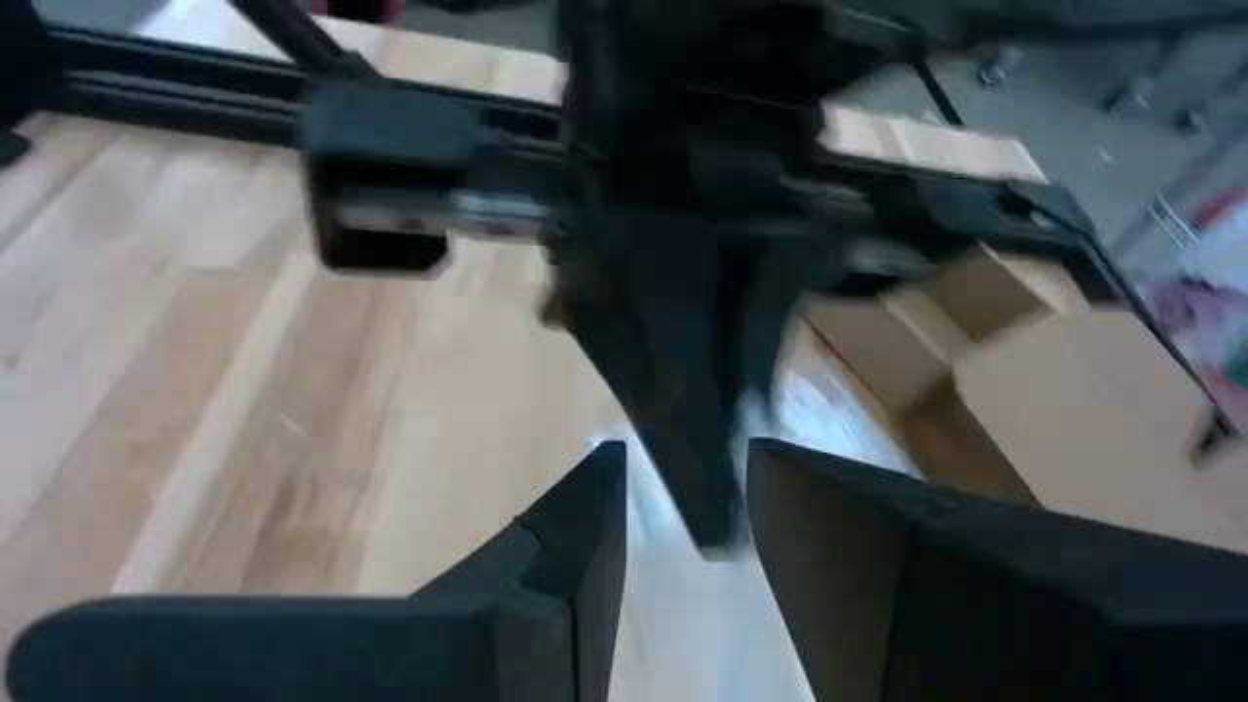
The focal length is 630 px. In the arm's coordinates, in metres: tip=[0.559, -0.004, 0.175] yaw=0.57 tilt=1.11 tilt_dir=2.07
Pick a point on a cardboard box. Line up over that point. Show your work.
Cardboard box: pixel (1050, 412)
Going straight down, the gripper lands: below the picture
Gap right in the picture ~ 0.218 m
Gap up in the picture ~ 0.127 m
Picture right, in the arm's axes = (cos(yaw), sin(yaw)) = (cos(0.57), sin(0.57)) = (0.842, 0.540)
Picture up, in the arm's axes = (-sin(yaw), cos(yaw)) = (-0.540, 0.842)
Move = gap right * picture right + gap up * picture up = 0.218 * (0.842, 0.540) + 0.127 * (-0.540, 0.842) = (0.115, 0.225) m
Goal = tip + move = (0.559, -0.004) + (0.115, 0.225) = (0.674, 0.221) m
Length of the move = sqrt(0.115**2 + 0.225**2) = 0.253 m
Already lined up (within 0.02 m)? 0.253 >= 0.02, so no
